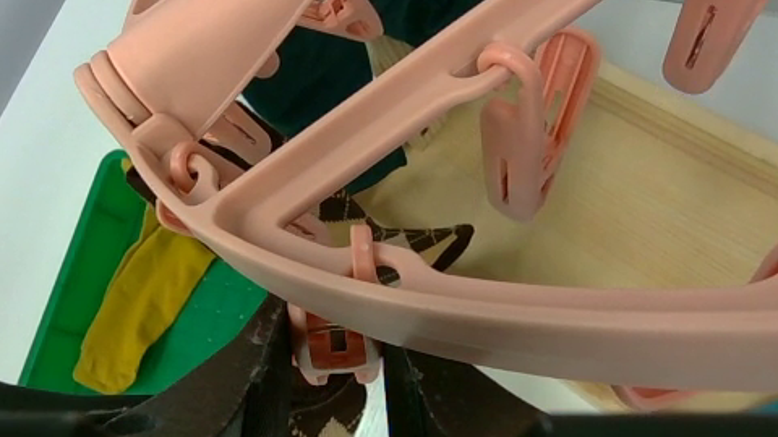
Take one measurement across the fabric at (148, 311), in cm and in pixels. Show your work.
Physical span ≈ 7.4 cm
Opposite edges: (107, 291), (171, 323)
Span in the image = √((171 − 107)² + (323 − 291)²) = 72 px
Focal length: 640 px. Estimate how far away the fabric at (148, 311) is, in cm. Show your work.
Distance from the camera = focal length × physical span / span in the image = 640 × 7.4 / 72 = 65.8 cm
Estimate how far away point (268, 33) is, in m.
0.155
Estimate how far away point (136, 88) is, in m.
0.152
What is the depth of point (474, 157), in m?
0.586
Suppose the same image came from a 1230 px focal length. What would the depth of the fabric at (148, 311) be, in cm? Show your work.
Distance from the camera = focal length × physical span / span in the image = 1230 × 7.4 / 72 = 126.4 cm
